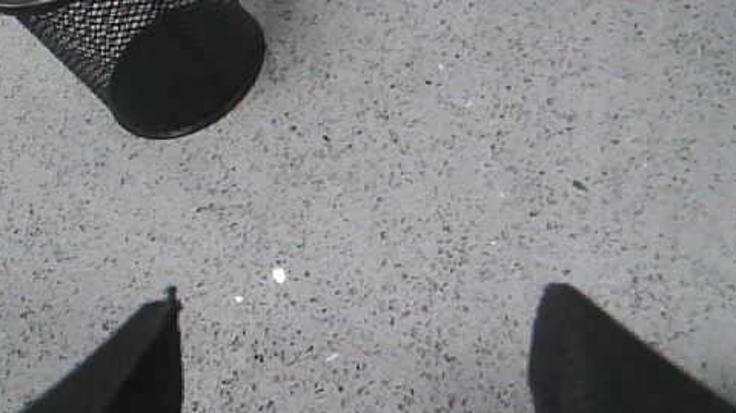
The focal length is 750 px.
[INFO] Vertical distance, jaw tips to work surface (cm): 14
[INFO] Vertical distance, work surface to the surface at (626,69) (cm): 0
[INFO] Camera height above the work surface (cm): 25
